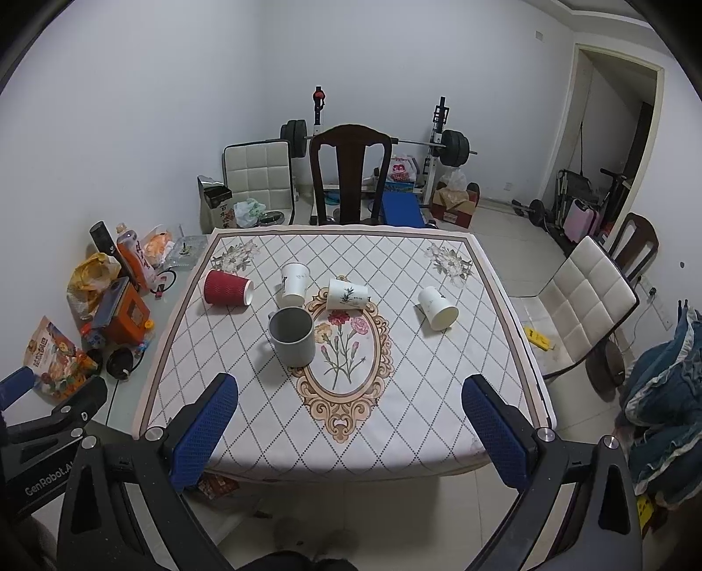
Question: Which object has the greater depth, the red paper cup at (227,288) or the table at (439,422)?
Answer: The red paper cup.

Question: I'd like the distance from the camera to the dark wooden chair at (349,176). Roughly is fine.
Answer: Approximately 1296 mm.

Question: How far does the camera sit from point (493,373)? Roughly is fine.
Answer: Approximately 518 mm.

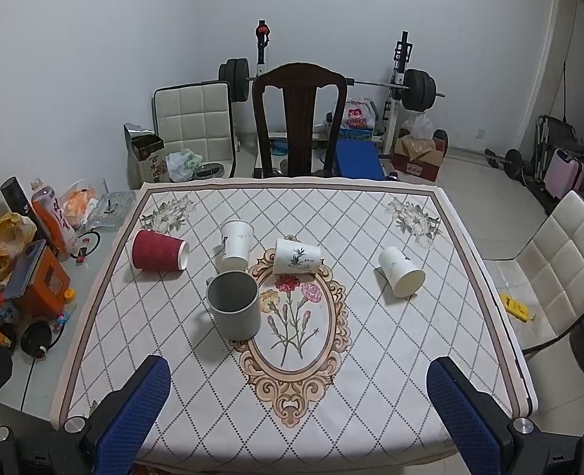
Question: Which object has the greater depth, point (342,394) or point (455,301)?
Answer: Point (455,301).

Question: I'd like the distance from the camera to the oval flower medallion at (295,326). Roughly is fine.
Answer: Approximately 531 mm.

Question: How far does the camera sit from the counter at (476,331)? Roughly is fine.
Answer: Approximately 516 mm.

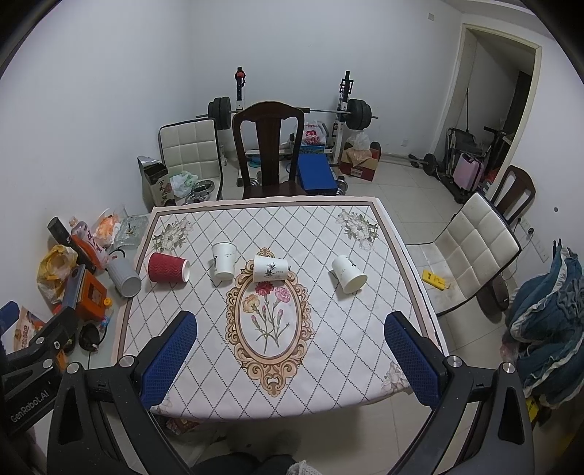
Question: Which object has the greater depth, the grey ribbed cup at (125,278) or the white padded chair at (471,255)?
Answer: The white padded chair.

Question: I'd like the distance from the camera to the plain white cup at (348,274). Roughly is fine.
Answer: Approximately 550 mm.

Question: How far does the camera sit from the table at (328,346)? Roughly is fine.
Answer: Approximately 489 mm.

